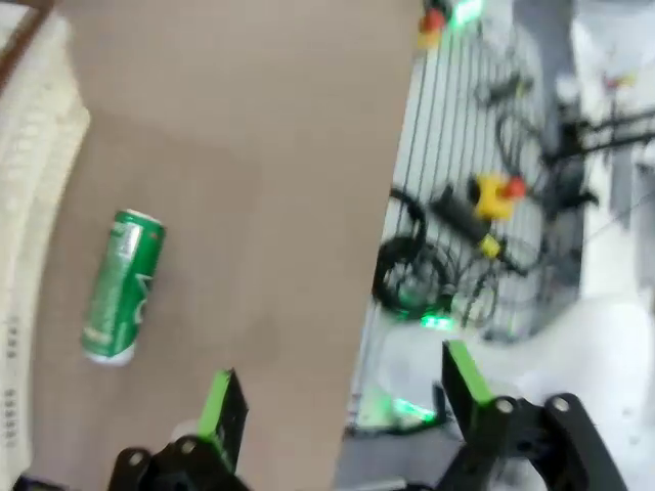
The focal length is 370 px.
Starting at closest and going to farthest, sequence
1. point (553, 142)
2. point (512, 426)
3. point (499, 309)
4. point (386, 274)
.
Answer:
point (512, 426), point (386, 274), point (499, 309), point (553, 142)

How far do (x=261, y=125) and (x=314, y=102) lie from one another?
0.07 metres

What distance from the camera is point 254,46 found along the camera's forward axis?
375 millimetres

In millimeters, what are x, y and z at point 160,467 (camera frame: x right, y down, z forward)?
(-49, 57, 84)

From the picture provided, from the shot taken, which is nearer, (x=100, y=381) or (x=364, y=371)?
(x=100, y=381)

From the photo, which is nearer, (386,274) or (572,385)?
(572,385)

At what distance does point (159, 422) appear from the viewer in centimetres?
32.3

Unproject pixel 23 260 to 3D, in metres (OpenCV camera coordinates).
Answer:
(-0.240, -0.004, 0.213)

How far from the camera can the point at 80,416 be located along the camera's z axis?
0.29 metres

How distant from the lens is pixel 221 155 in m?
0.36

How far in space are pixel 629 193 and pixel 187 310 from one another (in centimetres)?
106.2

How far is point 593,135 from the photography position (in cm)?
72.9

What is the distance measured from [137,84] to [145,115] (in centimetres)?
3.9

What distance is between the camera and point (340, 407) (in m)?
0.41

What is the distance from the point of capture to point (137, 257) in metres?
0.28

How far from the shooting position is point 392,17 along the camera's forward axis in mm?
465

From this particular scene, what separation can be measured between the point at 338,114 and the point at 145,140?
0.22 metres
